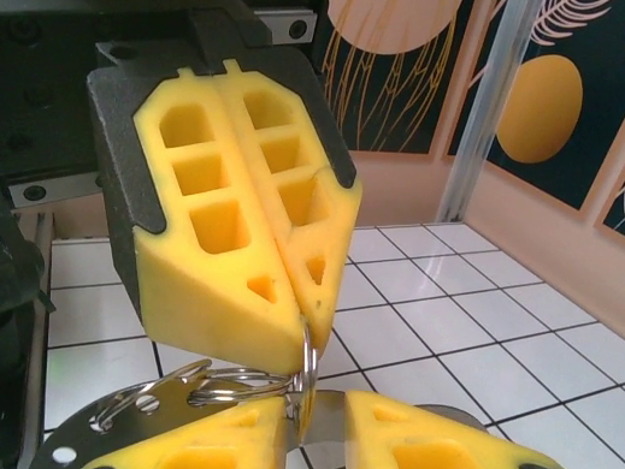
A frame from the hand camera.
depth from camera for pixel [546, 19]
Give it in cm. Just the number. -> 78.6
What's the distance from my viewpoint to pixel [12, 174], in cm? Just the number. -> 12.5
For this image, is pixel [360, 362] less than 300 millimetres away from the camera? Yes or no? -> no
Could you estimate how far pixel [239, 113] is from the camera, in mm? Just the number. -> 103
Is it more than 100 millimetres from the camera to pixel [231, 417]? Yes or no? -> no
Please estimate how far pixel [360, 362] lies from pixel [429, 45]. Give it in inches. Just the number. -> 21.5
